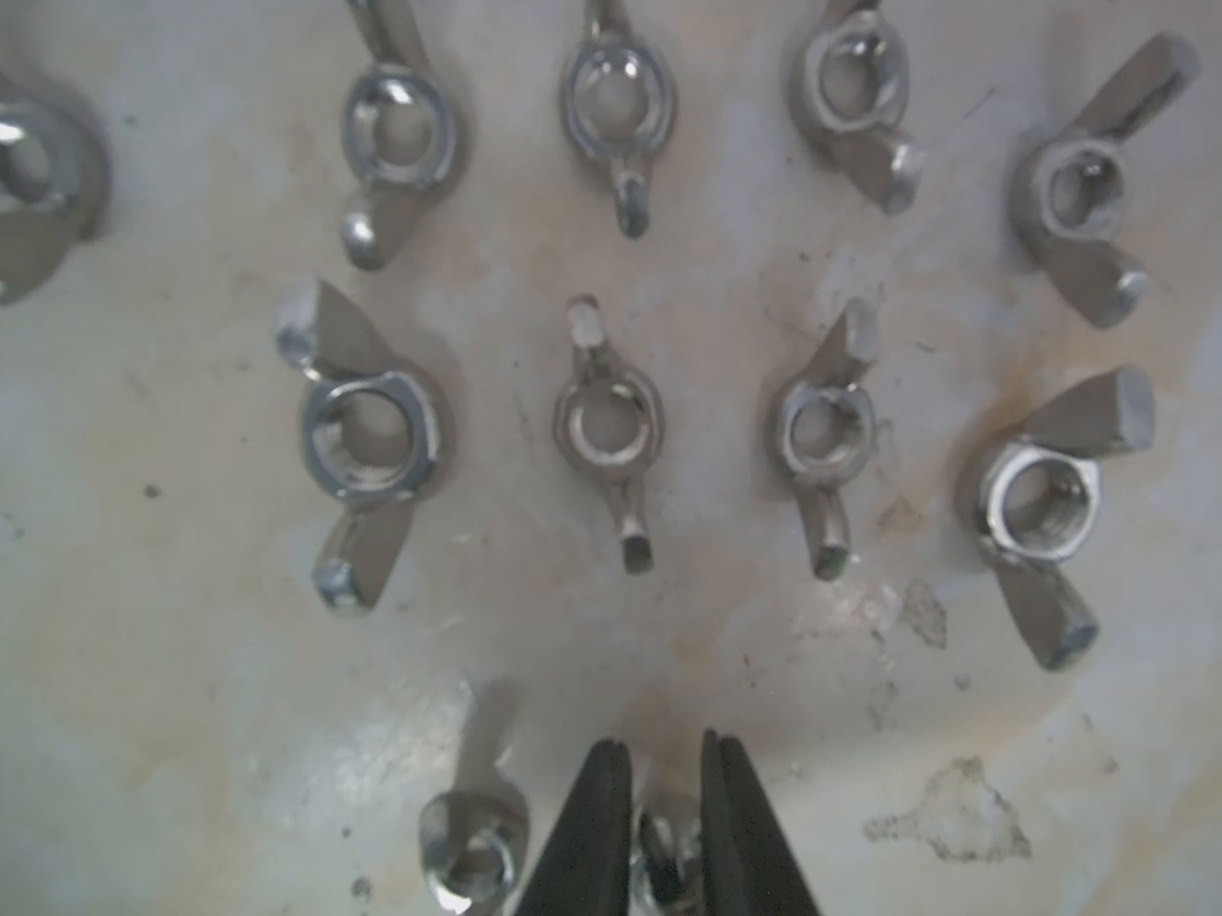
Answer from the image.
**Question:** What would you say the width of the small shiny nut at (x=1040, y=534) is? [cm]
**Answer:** The small shiny nut at (x=1040, y=534) is roughly 2.0 cm across.

